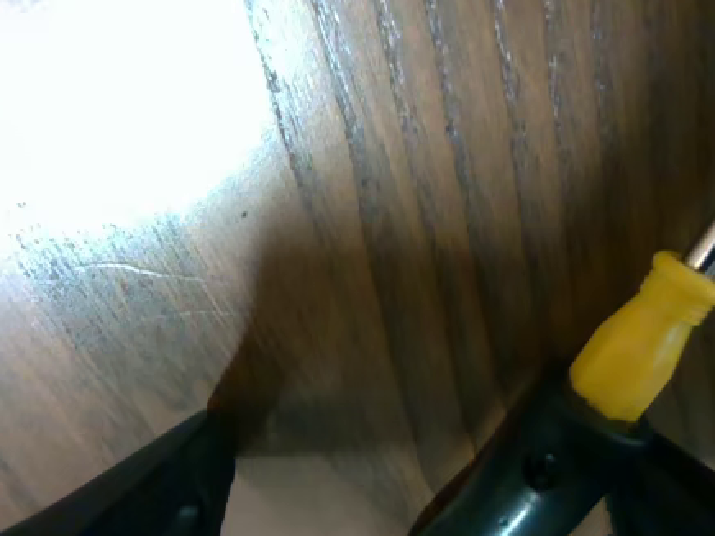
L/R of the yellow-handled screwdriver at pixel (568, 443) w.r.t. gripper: Right
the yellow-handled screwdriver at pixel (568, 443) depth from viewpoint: 7.8cm
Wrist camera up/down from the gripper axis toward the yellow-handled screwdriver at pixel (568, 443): Up
